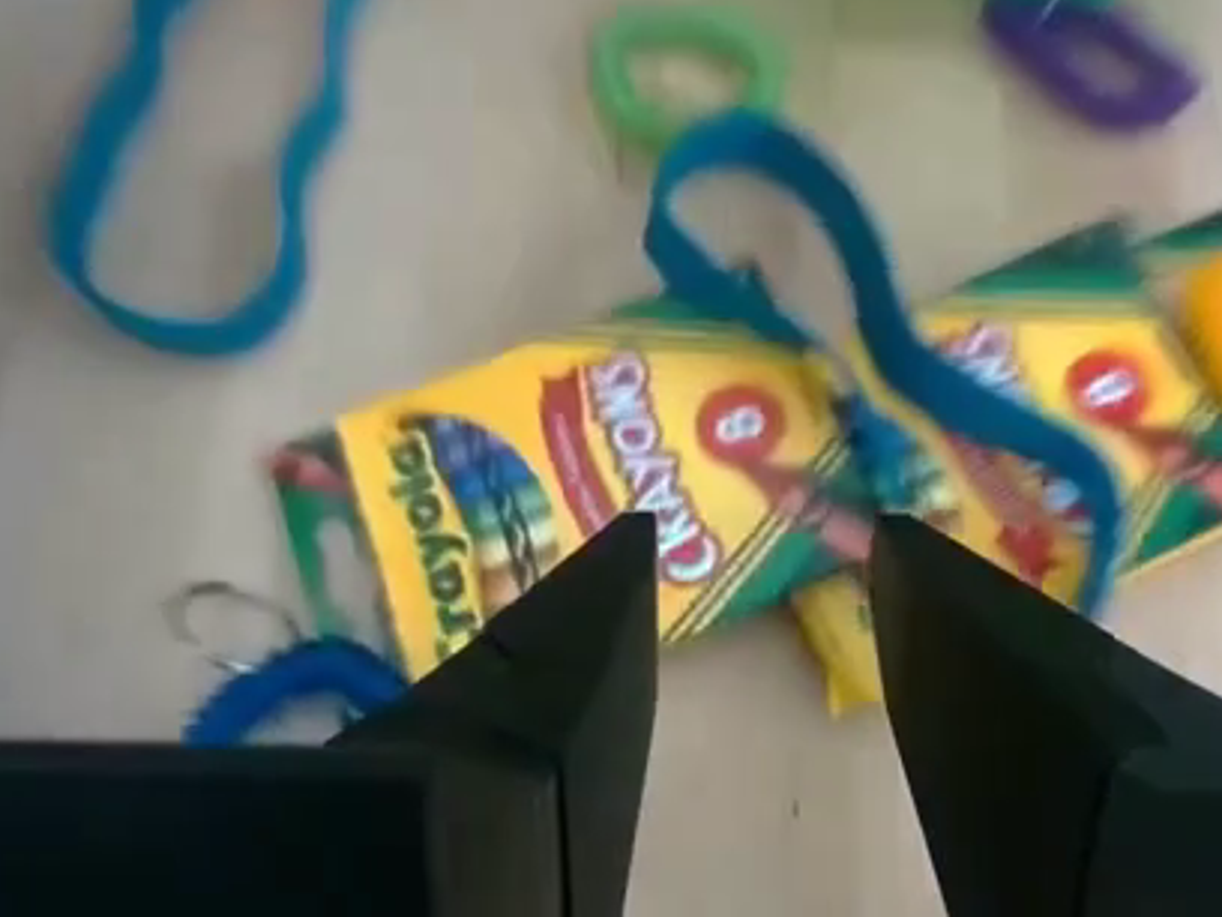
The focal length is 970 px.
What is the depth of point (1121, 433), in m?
0.209
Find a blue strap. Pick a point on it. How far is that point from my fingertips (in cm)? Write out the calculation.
Where the fingertips would meet: at (757, 557), depth ~ 11.0 cm
Blue strap: at (196, 334), depth ~ 21.8 cm
Forward = object depth - fingertip depth = 21.8 - 11.0 = 10.8 cm
Right of the fingertips ~ -11.6 cm
Down from the fingertips ~ -3.1 cm
Distance = sqrt(forward**2 + right**2 + down**2) = sqrt(10.8**2 + (-11.6)**2 + (-3.1)**2) = 16.1 cm
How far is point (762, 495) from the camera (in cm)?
19.6
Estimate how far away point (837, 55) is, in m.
0.276
